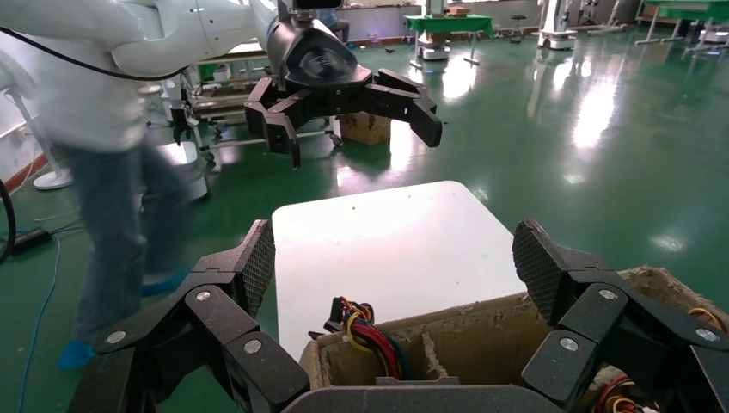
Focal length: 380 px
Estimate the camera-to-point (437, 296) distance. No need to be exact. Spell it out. Seventy-nine centimetres.
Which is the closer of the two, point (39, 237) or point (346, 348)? Point (346, 348).
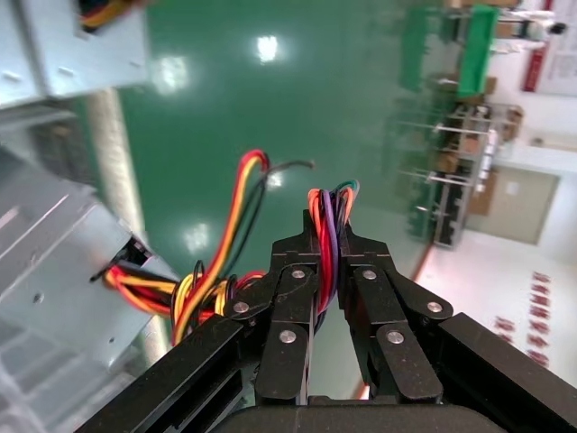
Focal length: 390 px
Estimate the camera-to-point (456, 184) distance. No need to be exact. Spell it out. Five hundred one centimetres.
